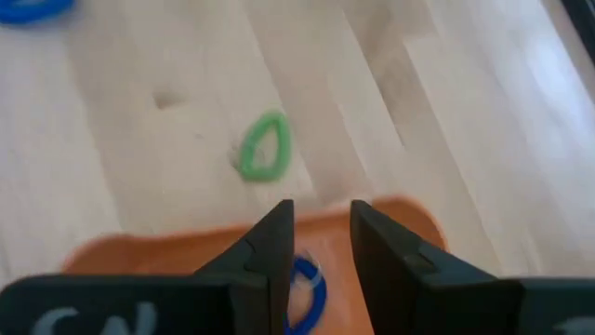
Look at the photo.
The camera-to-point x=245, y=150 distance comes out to 0.241 meters.
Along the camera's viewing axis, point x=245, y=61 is 0.256 meters out.
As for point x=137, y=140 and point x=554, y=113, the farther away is point x=554, y=113.
